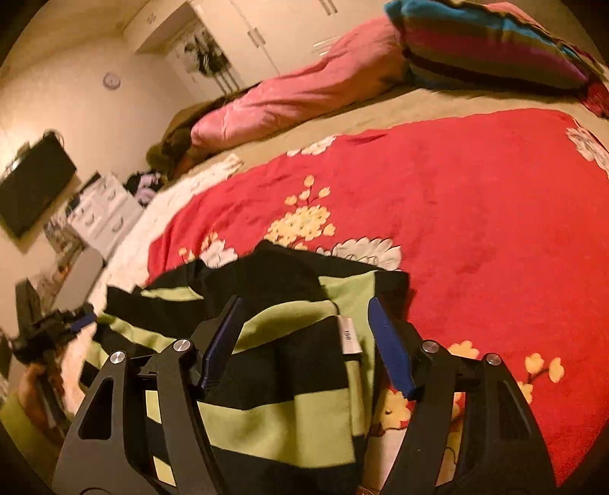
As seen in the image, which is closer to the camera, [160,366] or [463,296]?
[160,366]

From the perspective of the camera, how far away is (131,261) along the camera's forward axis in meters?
0.552

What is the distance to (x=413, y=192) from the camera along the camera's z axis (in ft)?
0.755

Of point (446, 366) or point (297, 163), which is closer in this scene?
point (446, 366)

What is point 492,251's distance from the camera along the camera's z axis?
0.478ft

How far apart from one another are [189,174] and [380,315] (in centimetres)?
104.1

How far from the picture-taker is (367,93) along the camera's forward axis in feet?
1.779

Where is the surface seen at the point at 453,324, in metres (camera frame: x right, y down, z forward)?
(0.104, 0.057, 0.132)

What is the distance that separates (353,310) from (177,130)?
3.598 ft

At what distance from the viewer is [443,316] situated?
0.139 m

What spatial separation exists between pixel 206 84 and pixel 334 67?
3.112m

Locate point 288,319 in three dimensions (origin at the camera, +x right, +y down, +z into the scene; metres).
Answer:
(-0.010, 0.046, 0.137)

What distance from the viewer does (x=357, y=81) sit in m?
0.511

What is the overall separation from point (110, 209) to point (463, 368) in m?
1.950

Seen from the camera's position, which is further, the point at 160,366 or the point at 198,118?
the point at 198,118

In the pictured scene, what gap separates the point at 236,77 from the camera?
251.4cm

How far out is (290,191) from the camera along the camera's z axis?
0.346m

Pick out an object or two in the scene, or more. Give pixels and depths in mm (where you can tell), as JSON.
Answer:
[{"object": "wall-mounted television", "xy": [32, 187]}, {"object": "round wall clock", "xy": [111, 81]}, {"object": "striped pillow", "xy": [483, 46]}, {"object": "white size tag", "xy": [348, 335], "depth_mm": 126}]
